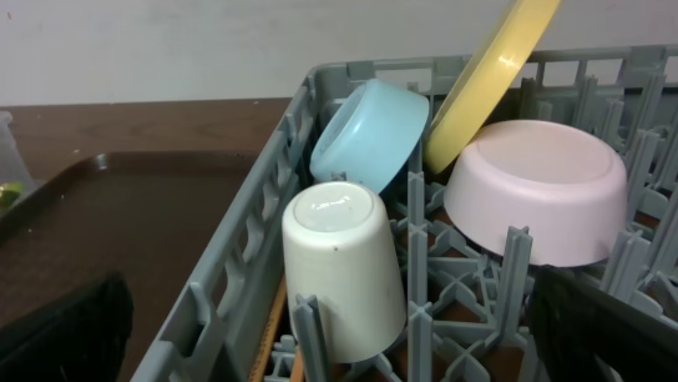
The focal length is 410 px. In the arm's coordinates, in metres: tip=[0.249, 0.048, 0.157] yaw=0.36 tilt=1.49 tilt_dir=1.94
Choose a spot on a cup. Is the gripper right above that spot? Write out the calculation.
Cup: pixel (343, 264)
Where the gripper would land: below the image
Gap right in the image ~ -0.001 m
Gap up in the image ~ 0.084 m
Image right, in the arm's axes = (cos(yaw), sin(yaw)) = (cos(0.36), sin(0.36)) = (0.936, 0.352)
Image up, in the arm's axes = (-sin(yaw), cos(yaw)) = (-0.352, 0.936)
Move = gap right * image right + gap up * image up = -0.001 * (0.936, 0.352) + 0.084 * (-0.352, 0.936) = (-0.031, 0.078) m
Target = tip + move = (0.249, 0.048) + (-0.031, 0.078) = (0.218, 0.126) m
Distance to move = sqrt((-0.031)**2 + 0.078**2) = 0.084 m
Lined up (within 0.02 m)? 0.084 >= 0.02, so no
